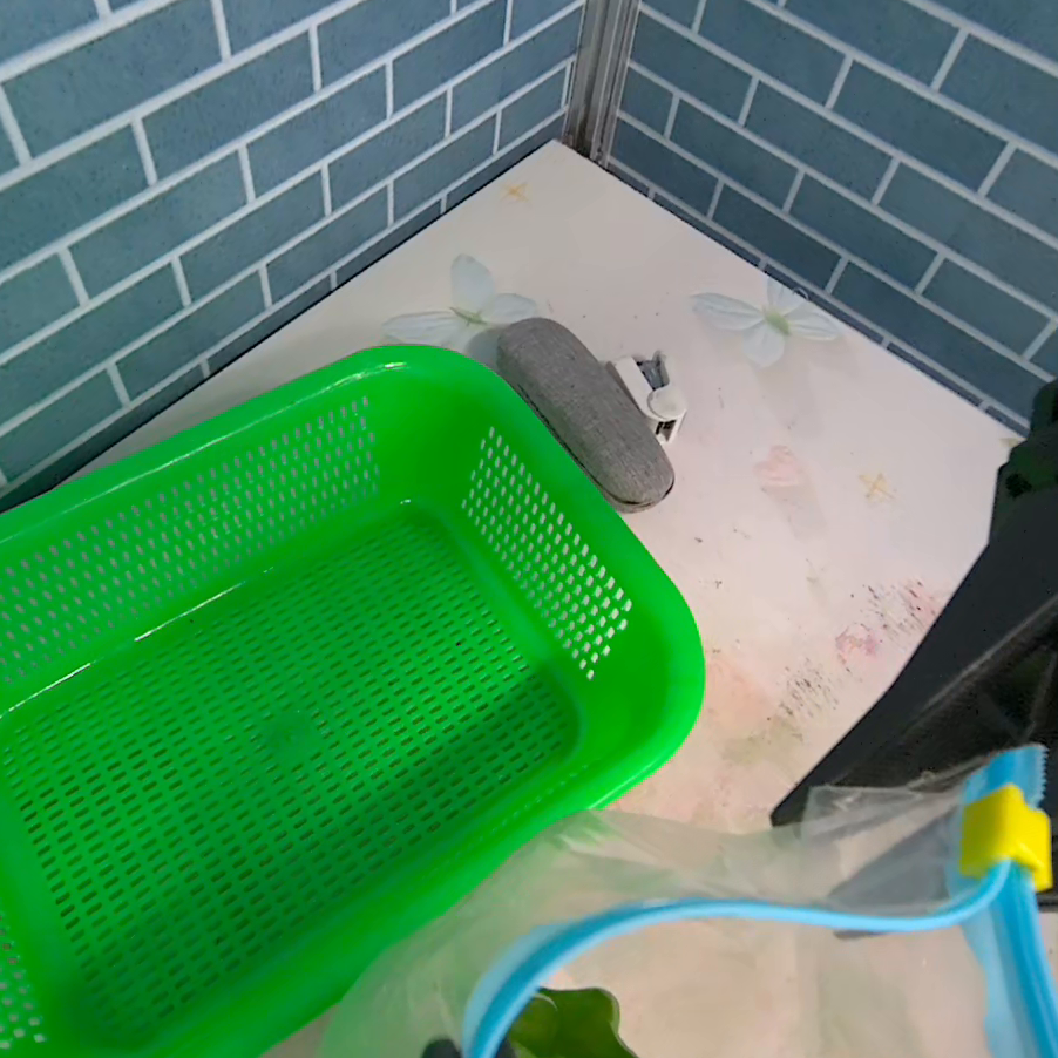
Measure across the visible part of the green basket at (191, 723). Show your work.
Actual span ≈ 25.6 cm
Edges: (24, 506), (363, 968)
Span in the image = sqrt((363 - 24)^2 + (968 - 506)^2) = 573 px
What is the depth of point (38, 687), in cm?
43.6
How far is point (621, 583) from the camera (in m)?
0.389
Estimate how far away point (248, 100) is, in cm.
45.5
